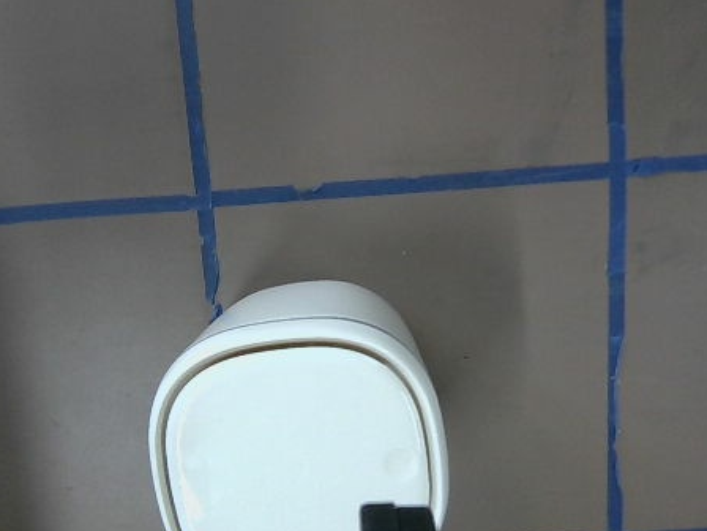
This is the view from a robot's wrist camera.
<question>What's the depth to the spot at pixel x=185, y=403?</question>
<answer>0.306 m or so.</answer>
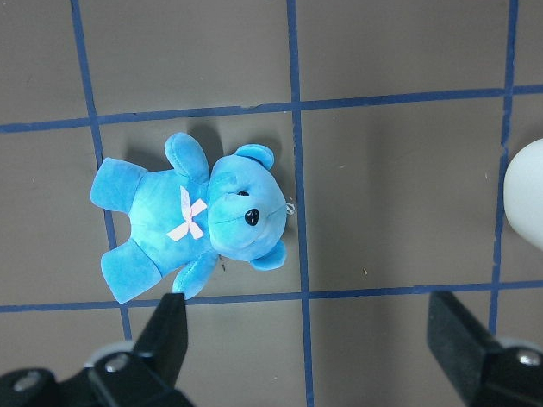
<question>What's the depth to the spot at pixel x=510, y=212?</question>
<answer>0.452 m or so.</answer>
